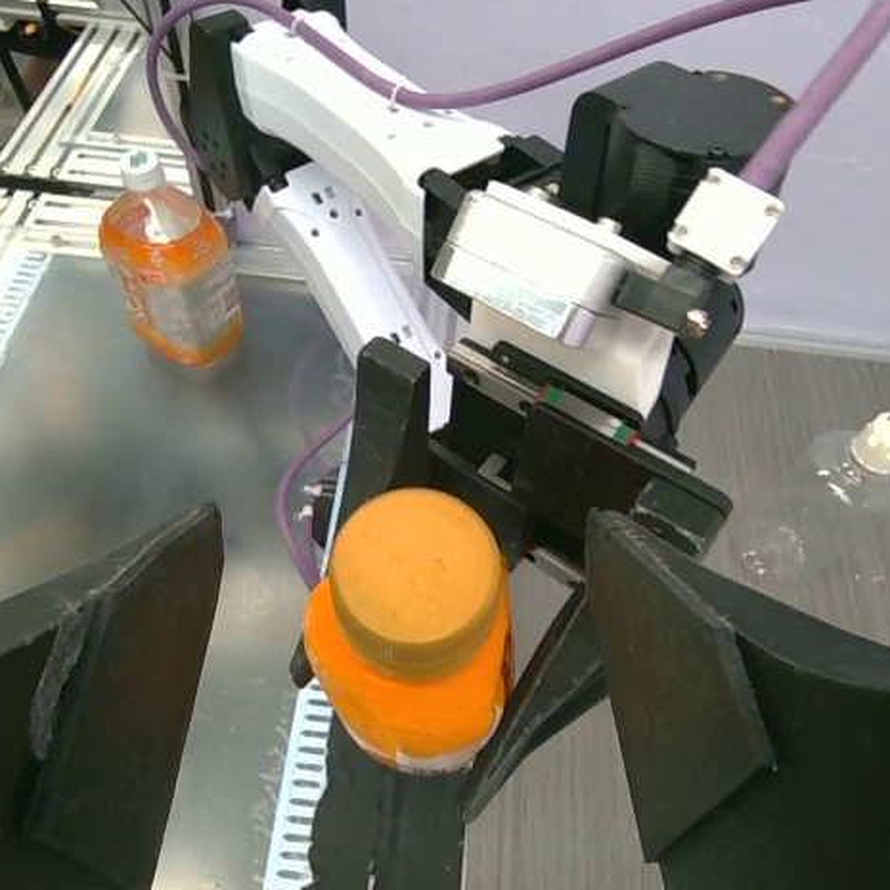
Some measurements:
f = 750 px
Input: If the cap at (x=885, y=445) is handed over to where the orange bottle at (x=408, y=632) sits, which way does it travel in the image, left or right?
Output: left
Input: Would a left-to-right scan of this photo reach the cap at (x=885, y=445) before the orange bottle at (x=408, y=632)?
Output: no
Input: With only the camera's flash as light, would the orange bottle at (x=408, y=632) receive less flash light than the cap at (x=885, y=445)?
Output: no
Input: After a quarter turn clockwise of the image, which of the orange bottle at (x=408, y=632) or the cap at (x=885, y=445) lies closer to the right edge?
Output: the cap
